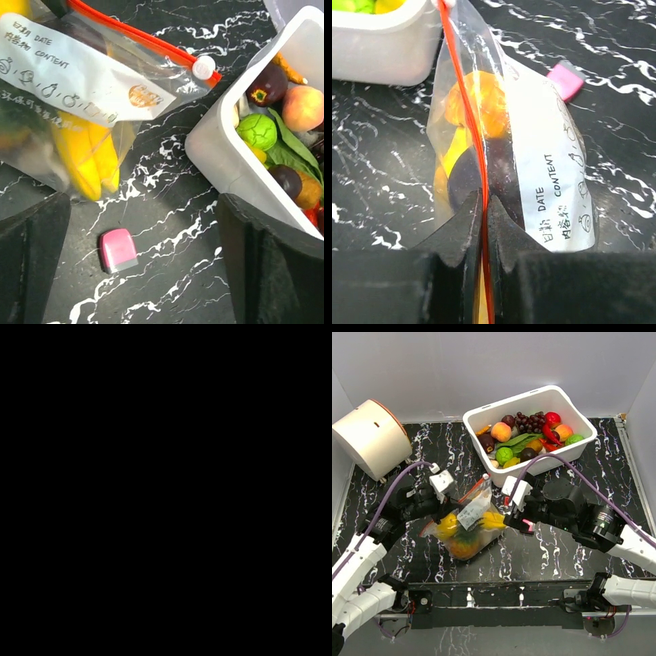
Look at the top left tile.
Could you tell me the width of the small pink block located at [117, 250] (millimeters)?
Best guess: 47mm.
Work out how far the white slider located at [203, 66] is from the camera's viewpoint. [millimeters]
It's 222mm away.
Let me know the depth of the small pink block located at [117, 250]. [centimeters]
Close to 37.8cm.
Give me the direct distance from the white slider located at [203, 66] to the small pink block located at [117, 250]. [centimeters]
Just about 25.8cm.
